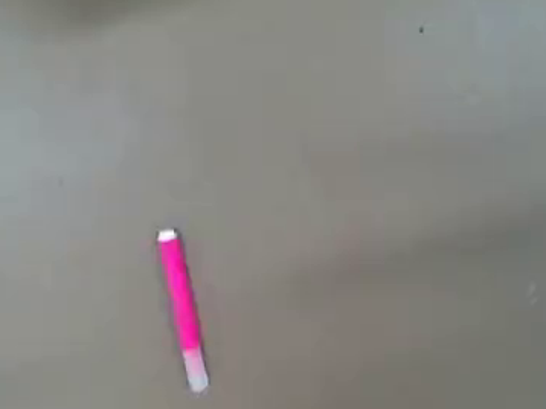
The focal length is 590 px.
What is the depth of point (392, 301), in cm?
48.0
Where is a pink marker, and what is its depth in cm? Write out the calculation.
Location: (171, 249)
Opposite edges: (167, 228), (201, 391)
Span in the image = √((201 − 167)² + (391 − 228)²) = 167 px
Physical span ≈ 13.6 cm
Distance from the camera = focal length × physical span / span in the image = 590 × 13.6 / 167 = 48.0 cm
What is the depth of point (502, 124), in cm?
45.5
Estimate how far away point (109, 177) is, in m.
0.464
